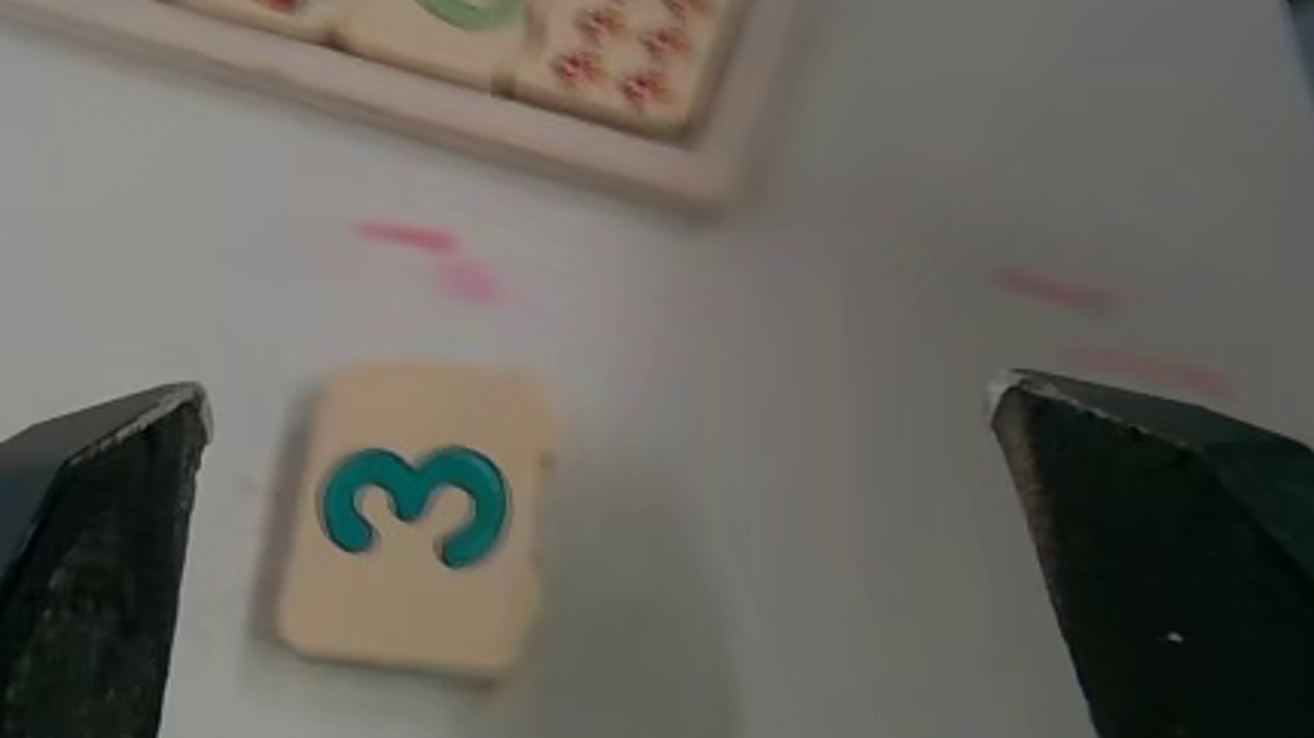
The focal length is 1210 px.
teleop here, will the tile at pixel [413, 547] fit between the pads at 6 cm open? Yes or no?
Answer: yes
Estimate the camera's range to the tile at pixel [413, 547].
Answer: 5.4 in
